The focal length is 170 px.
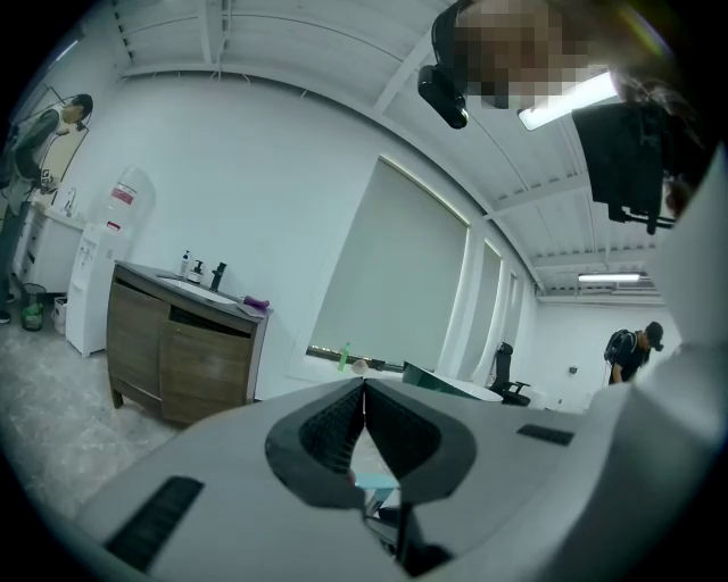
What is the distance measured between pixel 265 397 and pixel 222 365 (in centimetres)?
69.9

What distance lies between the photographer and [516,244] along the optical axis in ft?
7.353

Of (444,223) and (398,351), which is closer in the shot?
(398,351)

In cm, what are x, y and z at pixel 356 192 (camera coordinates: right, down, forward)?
(-4.3, -84.7, 134.8)

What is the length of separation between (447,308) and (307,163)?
210.6 cm

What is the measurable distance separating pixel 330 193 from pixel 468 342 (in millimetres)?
2461

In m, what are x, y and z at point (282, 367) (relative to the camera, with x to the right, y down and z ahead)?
(-0.567, 0.544, 1.121)

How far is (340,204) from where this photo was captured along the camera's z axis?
129.5cm

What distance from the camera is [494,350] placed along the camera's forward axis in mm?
2265

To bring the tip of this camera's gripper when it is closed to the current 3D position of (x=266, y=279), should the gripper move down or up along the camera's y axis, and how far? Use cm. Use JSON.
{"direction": "up", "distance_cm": 14.2}

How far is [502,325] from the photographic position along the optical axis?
7.630ft

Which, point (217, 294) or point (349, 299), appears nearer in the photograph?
point (217, 294)

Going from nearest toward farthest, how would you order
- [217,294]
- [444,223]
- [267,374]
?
[217,294]
[267,374]
[444,223]

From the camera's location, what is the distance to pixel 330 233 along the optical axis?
1265 millimetres

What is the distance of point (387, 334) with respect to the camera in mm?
1651

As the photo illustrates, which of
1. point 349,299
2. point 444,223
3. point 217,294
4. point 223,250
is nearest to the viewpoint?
point 217,294

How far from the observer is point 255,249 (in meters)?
1.055

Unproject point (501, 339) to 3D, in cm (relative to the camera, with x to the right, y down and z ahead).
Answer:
(225.5, 76.7, 230.4)

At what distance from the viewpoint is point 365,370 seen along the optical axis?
1.428 m

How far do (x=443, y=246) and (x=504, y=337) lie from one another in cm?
221.7

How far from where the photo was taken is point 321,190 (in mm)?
1231

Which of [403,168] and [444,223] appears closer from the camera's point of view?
[403,168]

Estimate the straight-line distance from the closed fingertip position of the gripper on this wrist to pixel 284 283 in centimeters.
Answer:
116.5

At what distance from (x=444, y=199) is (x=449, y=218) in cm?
26.4

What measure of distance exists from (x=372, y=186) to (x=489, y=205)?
162.2 cm

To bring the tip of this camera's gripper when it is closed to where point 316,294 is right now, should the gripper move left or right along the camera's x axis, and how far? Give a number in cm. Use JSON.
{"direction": "left", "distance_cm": 33.3}

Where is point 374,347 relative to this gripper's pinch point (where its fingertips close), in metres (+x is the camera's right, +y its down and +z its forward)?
(0.117, 0.474, 1.490)
